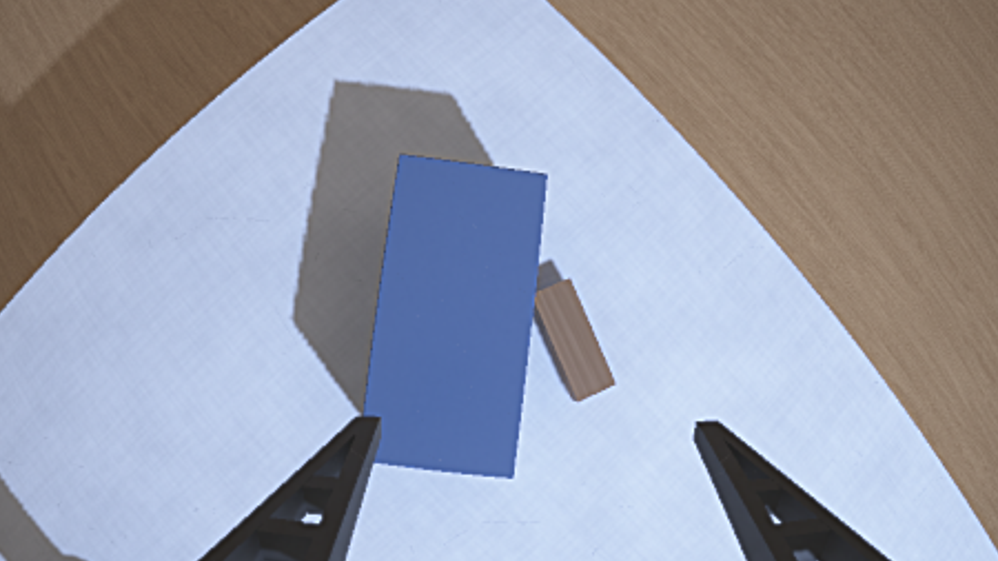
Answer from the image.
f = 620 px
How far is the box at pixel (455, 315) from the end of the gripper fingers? about 20.3cm
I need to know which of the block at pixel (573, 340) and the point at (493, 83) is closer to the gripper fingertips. the block at pixel (573, 340)
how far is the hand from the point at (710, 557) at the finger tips about 38.0cm
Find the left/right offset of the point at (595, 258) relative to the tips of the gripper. right 5.9cm
